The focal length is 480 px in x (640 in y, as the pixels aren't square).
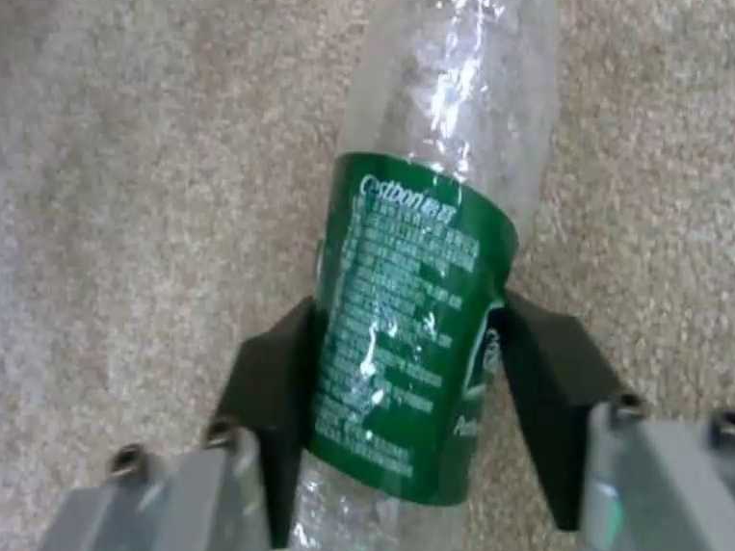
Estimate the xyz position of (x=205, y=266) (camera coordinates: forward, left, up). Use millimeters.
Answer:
(174, 59, 3)

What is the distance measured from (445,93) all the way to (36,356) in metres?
0.17

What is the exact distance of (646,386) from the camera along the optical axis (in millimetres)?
142

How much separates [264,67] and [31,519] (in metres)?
0.15

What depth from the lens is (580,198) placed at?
15.0 centimetres

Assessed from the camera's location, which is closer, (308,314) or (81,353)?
(308,314)

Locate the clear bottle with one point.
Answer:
(427, 250)

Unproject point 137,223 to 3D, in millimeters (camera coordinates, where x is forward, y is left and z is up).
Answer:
(181, 88, 15)

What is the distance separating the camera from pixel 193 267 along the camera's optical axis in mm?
175

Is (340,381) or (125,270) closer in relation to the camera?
(340,381)

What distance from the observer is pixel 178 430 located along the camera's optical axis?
0.559 feet

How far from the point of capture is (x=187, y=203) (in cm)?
17.8

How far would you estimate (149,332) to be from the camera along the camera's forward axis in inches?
6.94

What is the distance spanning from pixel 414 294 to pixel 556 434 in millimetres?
36

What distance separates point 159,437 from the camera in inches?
6.76

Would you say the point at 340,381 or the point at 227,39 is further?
the point at 227,39

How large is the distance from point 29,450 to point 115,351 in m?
0.05

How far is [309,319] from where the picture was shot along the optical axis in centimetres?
11.8
